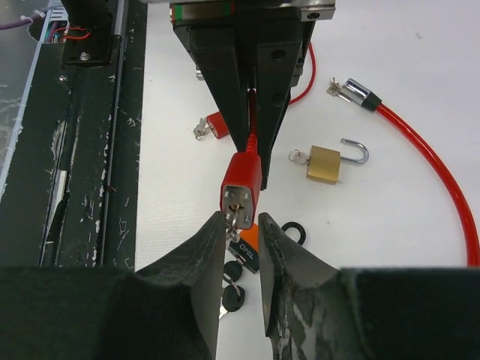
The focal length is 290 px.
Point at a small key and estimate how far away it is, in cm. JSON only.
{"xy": [232, 301], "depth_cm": 31.2}
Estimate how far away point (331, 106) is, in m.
0.452
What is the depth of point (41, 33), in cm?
48.4
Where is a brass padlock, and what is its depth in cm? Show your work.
Location: (324, 160)
Edges: (327, 148), (335, 183)
Apparent span = sqrt((335 - 327)^2 + (183 - 148)^2) = 36 px
Real span ≈ 5.0 cm
Distance from the camera = focal length * real span / apparent span = 290 * 5.0 / 36 = 40.3 cm
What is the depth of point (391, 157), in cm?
41.8
